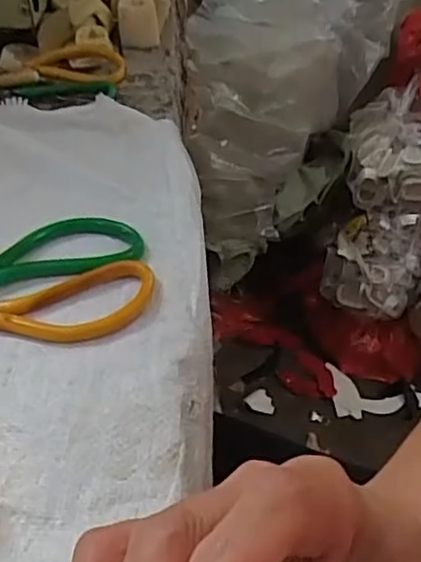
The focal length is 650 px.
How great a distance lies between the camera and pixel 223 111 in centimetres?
104.1

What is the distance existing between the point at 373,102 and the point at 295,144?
0.764ft

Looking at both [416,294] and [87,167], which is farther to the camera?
[416,294]

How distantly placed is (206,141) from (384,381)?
57.1 centimetres

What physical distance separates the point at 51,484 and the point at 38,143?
0.927 feet

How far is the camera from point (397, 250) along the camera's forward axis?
3.791ft

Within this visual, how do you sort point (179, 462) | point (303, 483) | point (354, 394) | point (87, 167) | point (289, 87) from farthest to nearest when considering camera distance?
1. point (354, 394)
2. point (289, 87)
3. point (87, 167)
4. point (179, 462)
5. point (303, 483)

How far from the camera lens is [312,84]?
3.721 feet

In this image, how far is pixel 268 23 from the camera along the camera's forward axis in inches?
42.03

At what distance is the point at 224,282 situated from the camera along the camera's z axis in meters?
1.138

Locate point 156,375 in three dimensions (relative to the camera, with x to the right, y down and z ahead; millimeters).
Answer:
(-30, 53, 373)

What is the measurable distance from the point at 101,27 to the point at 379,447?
2.778 feet

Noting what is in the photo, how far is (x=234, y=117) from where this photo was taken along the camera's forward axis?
1050mm

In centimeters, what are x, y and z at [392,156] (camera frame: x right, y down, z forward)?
(32.5, -22.2, 114.2)

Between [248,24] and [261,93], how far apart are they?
0.371 ft

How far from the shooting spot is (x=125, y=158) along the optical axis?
51.2cm

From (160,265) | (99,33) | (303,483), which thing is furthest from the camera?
(99,33)

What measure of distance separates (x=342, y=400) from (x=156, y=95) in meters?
0.787

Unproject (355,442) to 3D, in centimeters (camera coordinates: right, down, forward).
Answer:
(25.7, 28.4, 115.4)

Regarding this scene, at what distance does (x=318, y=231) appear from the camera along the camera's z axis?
1295 mm

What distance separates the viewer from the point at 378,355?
1.212 meters

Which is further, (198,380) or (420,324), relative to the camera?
(420,324)

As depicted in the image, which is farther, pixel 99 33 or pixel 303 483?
pixel 99 33
